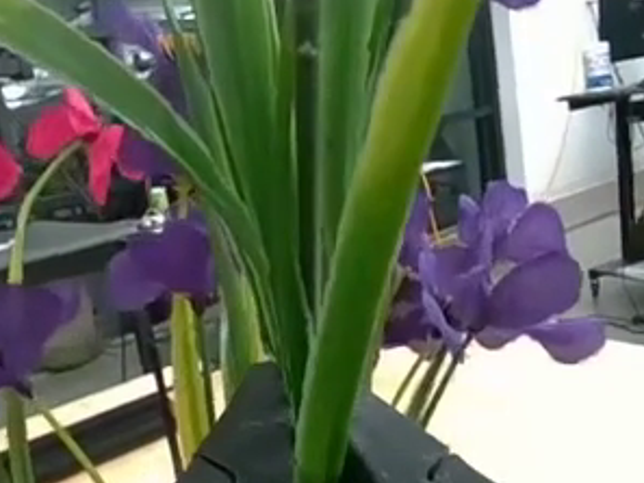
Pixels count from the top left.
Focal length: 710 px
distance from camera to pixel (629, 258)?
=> 3558mm
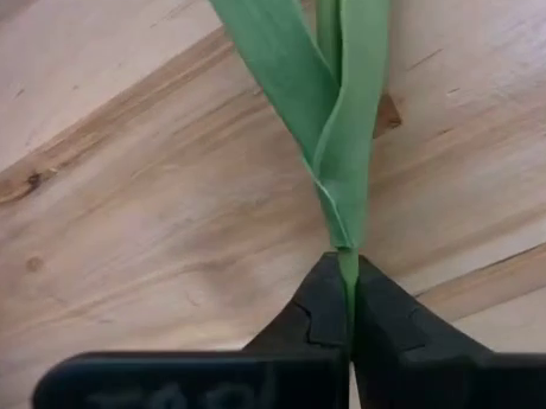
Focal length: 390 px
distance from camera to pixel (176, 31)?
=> 103mm
